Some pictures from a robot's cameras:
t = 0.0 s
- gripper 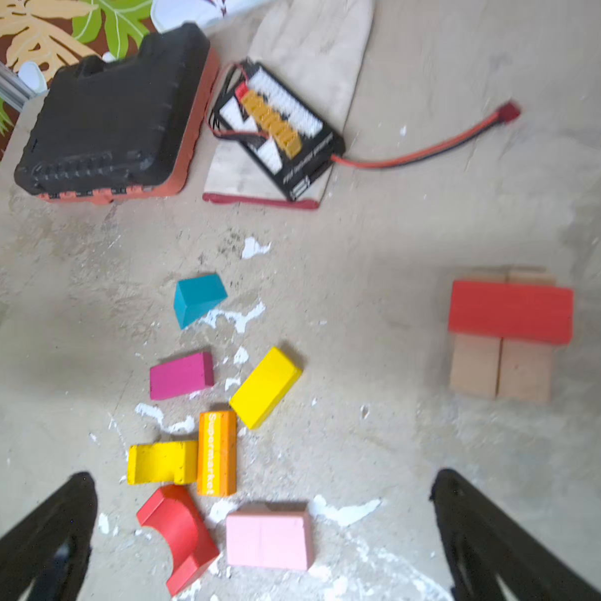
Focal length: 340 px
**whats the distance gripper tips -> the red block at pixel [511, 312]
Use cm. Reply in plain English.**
approx 18.5 cm

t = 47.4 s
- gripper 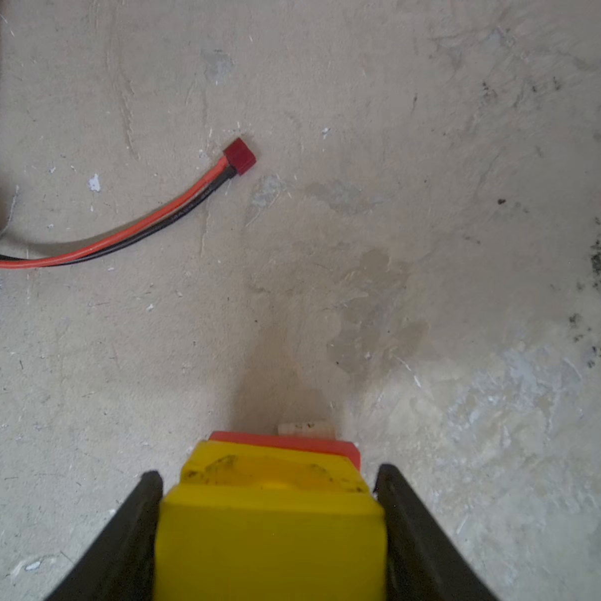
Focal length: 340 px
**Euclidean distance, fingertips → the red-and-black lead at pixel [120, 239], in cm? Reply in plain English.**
It's 12.4 cm.

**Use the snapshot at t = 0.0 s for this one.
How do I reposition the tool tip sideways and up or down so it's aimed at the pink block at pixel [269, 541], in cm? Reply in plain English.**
0.7 cm to the right and 15.8 cm down, then it's aligned.

